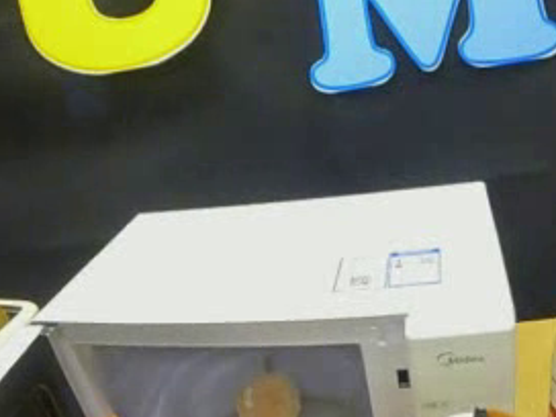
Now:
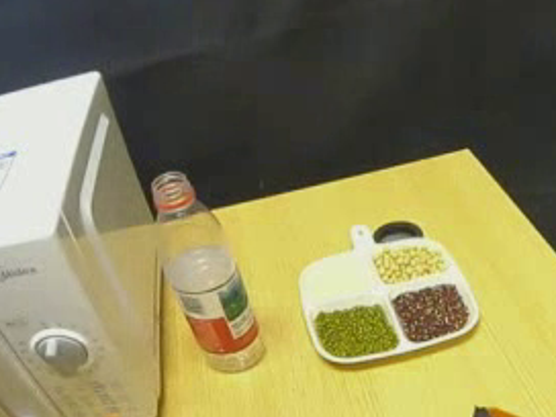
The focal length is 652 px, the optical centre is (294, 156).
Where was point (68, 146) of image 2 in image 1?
[487, 248]
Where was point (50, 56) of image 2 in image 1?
[405, 157]
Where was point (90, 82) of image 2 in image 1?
[479, 191]
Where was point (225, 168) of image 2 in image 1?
[551, 280]
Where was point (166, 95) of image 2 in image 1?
[512, 205]
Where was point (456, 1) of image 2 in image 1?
out of view
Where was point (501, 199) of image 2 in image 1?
out of view
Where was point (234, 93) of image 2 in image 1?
out of view
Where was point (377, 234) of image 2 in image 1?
out of view
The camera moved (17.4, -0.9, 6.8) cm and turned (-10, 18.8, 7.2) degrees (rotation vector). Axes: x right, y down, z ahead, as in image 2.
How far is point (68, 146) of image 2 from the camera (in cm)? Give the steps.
In image 1: (487, 248)
Lens distortion: too large to triangulate
Depth by eye ≈ 51.9 cm
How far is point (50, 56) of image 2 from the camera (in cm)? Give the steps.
In image 1: (405, 157)
Lens distortion: too large to triangulate
Depth by eye ≈ 79.3 cm
